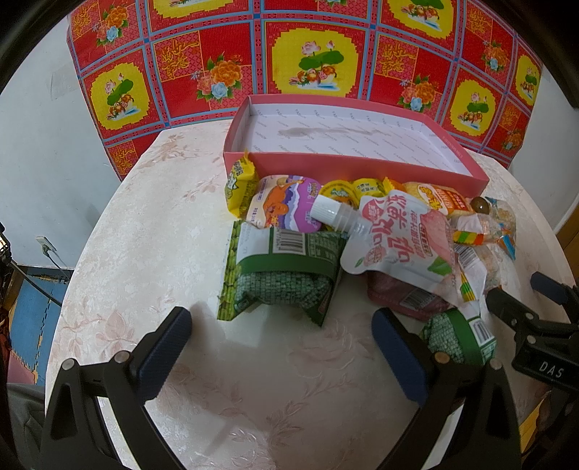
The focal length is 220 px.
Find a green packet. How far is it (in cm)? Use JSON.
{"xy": [274, 266], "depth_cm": 9.8}
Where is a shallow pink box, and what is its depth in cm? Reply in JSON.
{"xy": [324, 139], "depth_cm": 23.0}
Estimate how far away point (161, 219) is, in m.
0.158
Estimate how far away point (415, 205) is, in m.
0.117
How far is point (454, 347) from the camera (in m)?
0.075
